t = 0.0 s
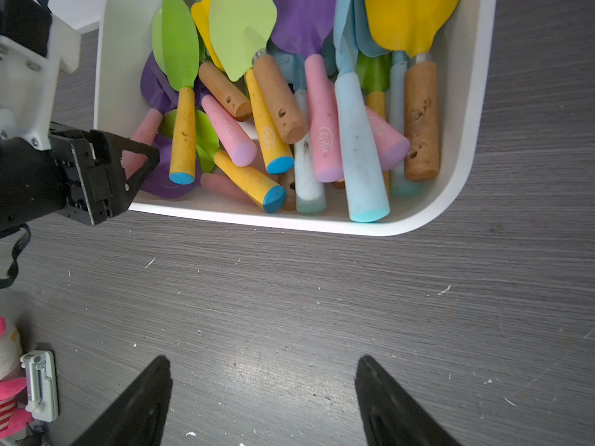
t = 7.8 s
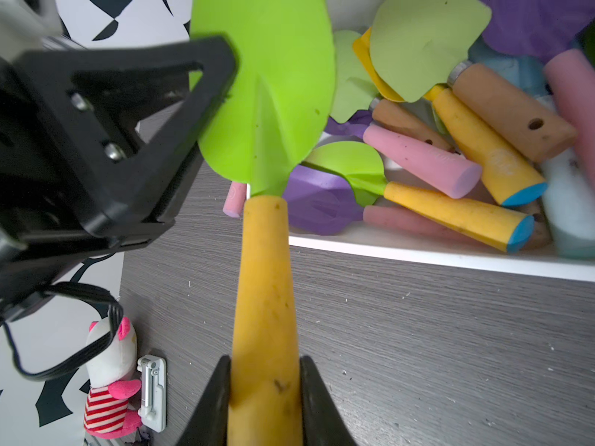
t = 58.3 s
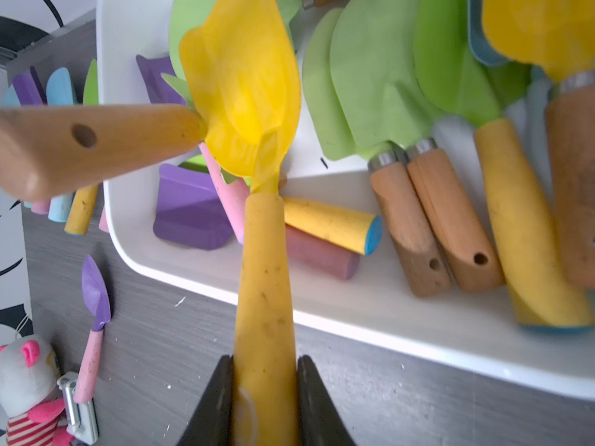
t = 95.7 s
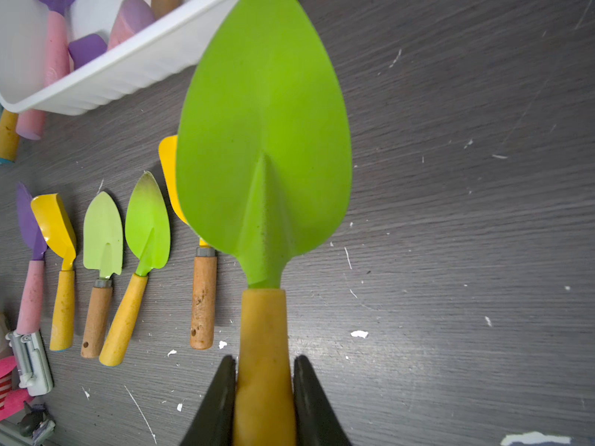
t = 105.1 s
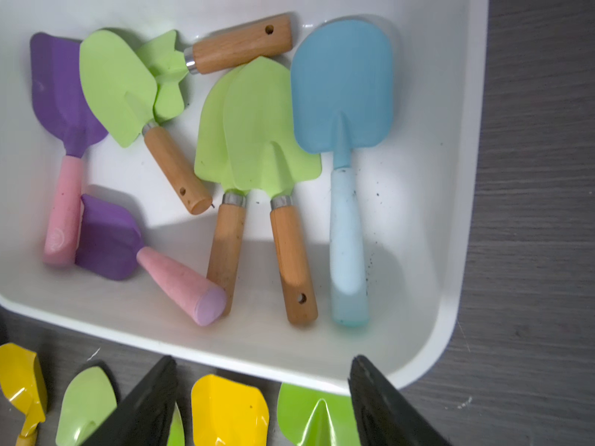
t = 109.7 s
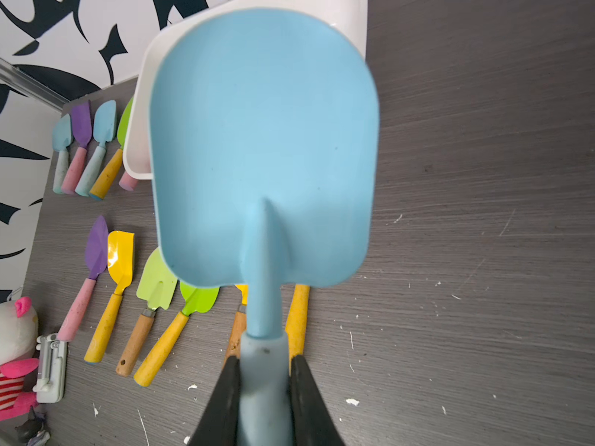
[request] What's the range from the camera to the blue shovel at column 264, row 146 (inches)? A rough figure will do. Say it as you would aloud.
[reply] Four inches
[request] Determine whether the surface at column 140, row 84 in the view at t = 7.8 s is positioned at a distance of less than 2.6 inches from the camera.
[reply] No
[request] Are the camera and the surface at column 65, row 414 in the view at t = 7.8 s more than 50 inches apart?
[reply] No
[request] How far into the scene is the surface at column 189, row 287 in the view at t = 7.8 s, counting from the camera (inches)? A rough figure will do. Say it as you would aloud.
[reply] Sixteen inches
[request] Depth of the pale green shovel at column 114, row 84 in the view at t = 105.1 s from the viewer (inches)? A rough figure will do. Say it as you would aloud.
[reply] Eight inches
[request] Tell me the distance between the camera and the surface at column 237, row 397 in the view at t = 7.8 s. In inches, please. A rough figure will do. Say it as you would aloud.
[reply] Three inches
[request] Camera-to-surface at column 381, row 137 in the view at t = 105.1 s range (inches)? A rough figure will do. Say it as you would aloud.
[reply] Seven inches
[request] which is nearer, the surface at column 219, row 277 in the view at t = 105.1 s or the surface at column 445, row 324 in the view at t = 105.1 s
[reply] The surface at column 445, row 324 in the view at t = 105.1 s
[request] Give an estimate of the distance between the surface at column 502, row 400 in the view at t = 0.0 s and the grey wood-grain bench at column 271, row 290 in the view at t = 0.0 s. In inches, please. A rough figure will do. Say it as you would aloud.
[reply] Eight inches
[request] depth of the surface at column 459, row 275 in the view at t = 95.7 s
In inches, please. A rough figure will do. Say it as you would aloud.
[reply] Seven inches
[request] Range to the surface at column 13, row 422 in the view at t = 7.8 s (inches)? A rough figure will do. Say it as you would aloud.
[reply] Seventeen inches
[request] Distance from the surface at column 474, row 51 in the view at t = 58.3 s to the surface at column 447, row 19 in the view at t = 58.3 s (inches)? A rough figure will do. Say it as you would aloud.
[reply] One inch
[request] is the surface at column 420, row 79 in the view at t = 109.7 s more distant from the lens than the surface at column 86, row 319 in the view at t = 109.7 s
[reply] No
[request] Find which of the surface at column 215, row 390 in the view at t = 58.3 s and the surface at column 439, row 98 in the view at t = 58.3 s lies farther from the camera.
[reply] The surface at column 439, row 98 in the view at t = 58.3 s
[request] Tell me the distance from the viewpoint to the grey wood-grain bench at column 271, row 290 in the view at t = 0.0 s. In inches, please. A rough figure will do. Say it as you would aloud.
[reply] Eleven inches
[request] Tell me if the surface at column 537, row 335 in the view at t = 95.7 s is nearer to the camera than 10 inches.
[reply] Yes
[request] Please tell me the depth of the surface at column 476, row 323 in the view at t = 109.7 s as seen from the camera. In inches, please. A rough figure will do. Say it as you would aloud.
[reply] Ten inches
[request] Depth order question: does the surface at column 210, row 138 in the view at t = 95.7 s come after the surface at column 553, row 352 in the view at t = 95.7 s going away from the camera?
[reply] No
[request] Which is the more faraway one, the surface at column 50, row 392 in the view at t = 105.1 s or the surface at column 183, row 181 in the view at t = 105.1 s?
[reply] The surface at column 50, row 392 in the view at t = 105.1 s
